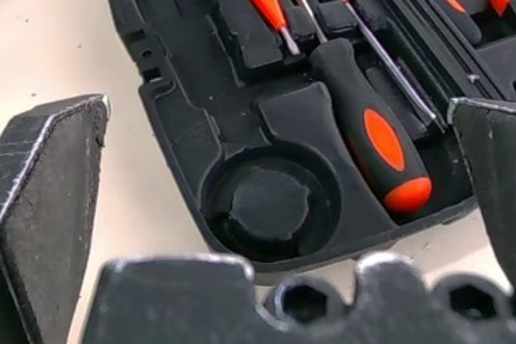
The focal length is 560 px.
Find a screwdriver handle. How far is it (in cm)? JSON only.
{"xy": [388, 162], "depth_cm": 23.9}
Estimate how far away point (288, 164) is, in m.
0.247
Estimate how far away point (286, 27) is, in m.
0.288
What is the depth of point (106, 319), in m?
0.046
